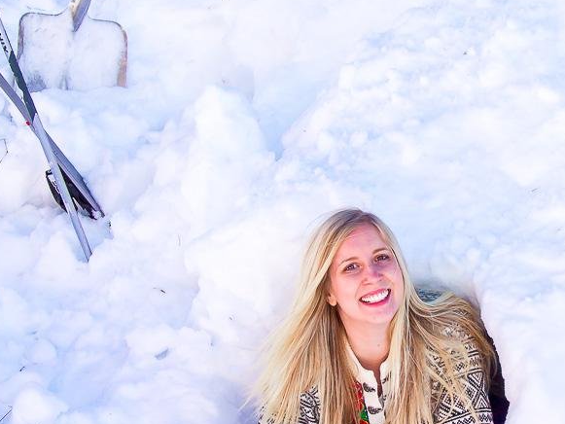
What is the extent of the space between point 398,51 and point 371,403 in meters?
1.11

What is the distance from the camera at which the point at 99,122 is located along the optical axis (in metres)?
4.08

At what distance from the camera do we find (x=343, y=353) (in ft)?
10.1

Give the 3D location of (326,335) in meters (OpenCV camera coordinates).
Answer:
(0.11, 0.31, 3.07)

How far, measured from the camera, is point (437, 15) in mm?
3679

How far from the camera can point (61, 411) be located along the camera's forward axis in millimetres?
3136

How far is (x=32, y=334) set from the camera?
3.49 meters

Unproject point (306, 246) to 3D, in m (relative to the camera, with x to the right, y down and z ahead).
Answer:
(0.06, 0.09, 3.10)

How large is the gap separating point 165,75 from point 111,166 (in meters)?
0.51

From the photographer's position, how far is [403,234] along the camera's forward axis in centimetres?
325

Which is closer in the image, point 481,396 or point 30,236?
point 481,396

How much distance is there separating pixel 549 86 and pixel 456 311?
690 mm

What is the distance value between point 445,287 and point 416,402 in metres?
0.36

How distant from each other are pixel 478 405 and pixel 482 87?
92 centimetres

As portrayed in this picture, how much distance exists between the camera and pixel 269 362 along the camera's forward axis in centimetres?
309

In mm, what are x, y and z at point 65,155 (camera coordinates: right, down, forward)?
(-679, -181, 3923)

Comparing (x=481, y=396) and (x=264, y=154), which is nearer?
(x=481, y=396)

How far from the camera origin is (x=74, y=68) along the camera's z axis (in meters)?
4.34

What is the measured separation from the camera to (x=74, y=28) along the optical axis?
4.39 metres

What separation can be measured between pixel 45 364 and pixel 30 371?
57mm
